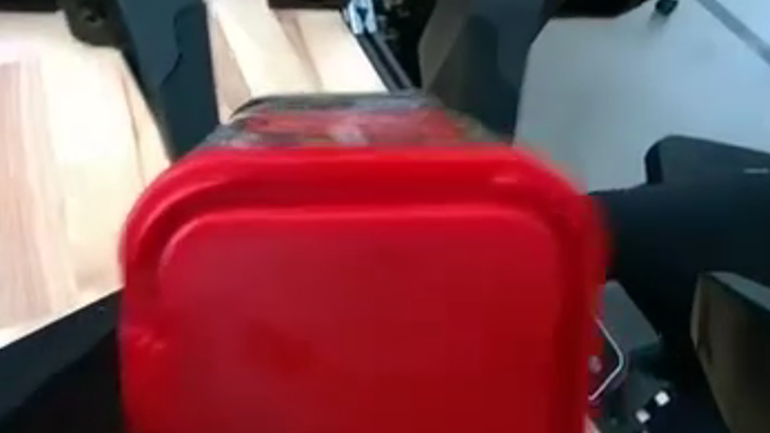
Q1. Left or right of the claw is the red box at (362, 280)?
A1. For the red box at (362, 280), it's left.

